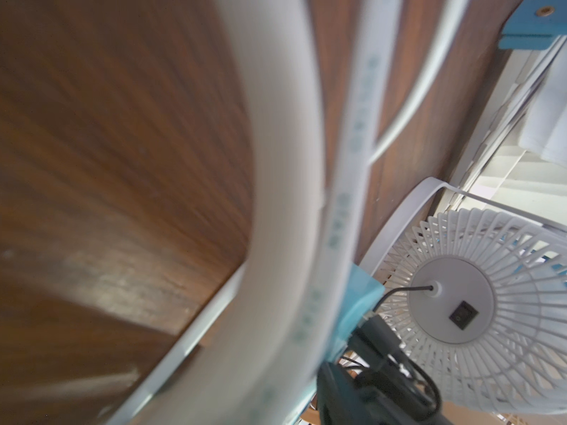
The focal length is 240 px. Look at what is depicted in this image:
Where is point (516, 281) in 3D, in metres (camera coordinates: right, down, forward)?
(0.174, 0.049, 0.195)

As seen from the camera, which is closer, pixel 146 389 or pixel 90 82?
pixel 90 82

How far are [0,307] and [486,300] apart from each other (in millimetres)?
274

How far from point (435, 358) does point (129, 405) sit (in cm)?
23.2

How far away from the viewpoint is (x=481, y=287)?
0.681ft

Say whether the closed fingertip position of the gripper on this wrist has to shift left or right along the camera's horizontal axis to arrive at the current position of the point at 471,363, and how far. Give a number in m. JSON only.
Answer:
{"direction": "right", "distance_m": 0.152}

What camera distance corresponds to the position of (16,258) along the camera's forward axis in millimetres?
37

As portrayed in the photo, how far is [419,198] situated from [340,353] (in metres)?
0.18

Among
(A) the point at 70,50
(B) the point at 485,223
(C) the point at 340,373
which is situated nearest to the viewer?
(A) the point at 70,50

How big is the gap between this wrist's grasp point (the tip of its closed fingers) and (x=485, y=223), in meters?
0.23

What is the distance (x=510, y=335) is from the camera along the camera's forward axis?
186mm

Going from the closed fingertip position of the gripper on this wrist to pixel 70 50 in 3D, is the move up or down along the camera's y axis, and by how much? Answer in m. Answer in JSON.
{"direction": "up", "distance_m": 0.076}

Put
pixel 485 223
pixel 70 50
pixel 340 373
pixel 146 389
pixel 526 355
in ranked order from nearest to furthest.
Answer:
pixel 70 50
pixel 146 389
pixel 340 373
pixel 526 355
pixel 485 223

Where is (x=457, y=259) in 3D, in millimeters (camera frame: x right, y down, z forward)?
(152, 39, 225)

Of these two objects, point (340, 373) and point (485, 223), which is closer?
point (340, 373)

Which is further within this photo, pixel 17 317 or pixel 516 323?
pixel 516 323

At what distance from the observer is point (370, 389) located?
8.2 centimetres

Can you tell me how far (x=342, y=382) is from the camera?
3.88 inches

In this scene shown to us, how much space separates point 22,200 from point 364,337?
0.14 meters

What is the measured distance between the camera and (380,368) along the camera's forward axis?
122 millimetres

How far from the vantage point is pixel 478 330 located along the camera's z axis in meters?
0.20

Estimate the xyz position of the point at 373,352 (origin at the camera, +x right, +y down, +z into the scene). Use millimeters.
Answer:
(46, 68, 125)

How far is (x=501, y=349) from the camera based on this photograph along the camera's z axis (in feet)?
0.61

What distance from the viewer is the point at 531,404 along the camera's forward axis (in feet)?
0.55

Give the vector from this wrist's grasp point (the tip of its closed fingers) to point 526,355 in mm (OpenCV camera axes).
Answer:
(174, 38, 83)

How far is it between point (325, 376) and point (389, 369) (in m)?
0.04

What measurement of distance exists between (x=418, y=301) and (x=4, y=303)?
0.897 ft
